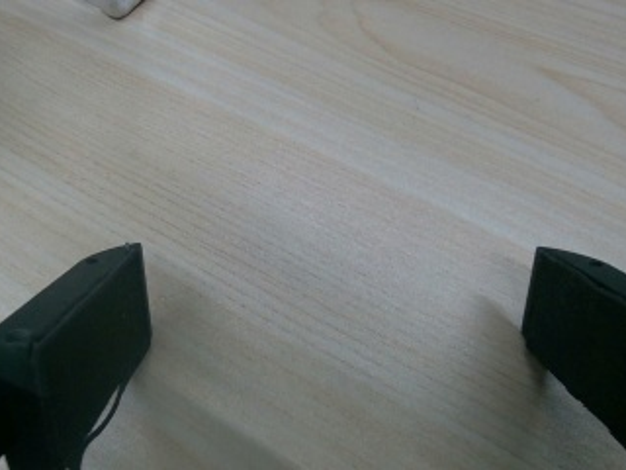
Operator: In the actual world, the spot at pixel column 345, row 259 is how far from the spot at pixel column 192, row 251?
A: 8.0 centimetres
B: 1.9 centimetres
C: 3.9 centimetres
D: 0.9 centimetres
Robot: C: 3.9 centimetres
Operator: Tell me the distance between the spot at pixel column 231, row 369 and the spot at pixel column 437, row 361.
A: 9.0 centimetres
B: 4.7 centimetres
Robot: B: 4.7 centimetres
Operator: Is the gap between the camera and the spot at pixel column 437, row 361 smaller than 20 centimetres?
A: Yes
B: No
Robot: A: Yes
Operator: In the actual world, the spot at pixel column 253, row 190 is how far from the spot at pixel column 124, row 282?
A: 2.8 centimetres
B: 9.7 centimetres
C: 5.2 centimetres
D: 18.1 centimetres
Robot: C: 5.2 centimetres
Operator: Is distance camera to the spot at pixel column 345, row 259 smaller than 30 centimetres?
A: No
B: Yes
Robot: B: Yes
